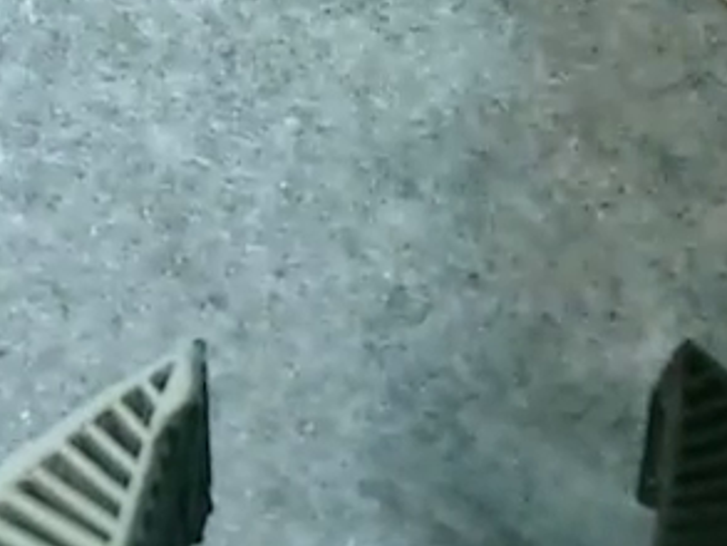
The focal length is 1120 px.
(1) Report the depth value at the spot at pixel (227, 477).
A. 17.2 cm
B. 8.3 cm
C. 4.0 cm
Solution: A.
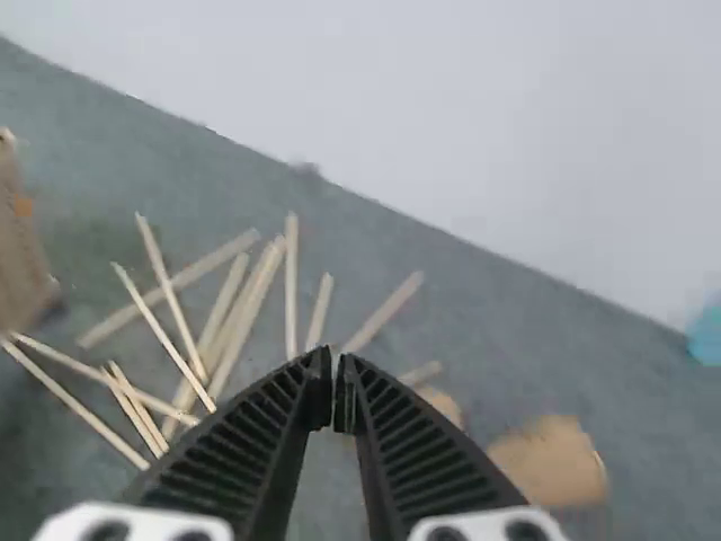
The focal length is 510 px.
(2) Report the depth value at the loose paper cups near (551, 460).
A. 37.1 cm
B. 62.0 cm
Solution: A.
